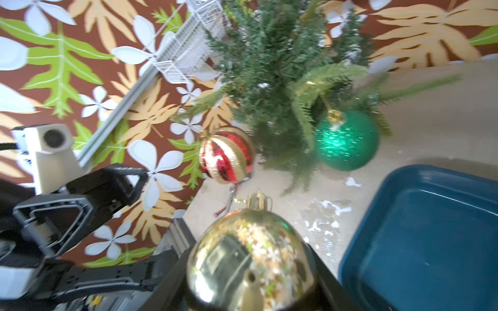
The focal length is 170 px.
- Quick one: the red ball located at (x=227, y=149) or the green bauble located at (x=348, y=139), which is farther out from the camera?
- The red ball.
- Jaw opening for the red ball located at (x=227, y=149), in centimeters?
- 6.8 cm.
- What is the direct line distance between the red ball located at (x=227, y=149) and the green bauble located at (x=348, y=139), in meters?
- 0.126 m.
